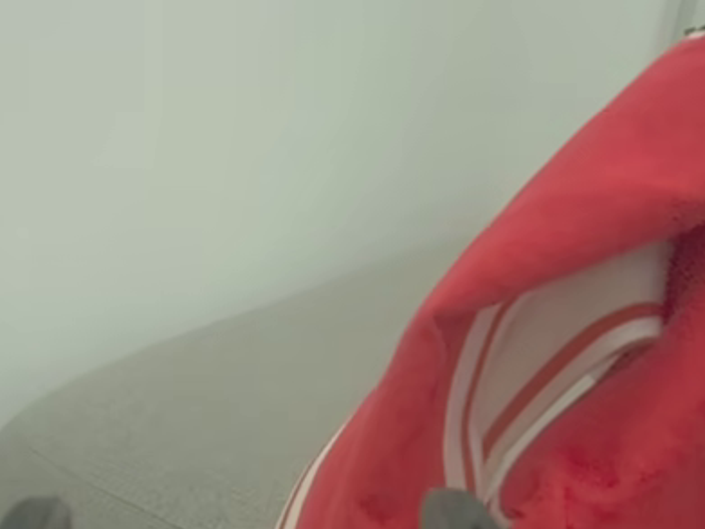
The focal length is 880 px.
* **the spot at pixel [246, 345] distance to camera (mm):** 654
* **camera depth of the spot at pixel [311, 13] (mm):** 914
* **sensor-to-spot at pixel [393, 425] distance (mm):** 189
* **the spot at pixel [210, 38] vs the spot at pixel [330, 27] nearer camera:** spot at pixel [210, 38]
* **distance from camera to the spot at pixel [521, 230] (mm):** 179
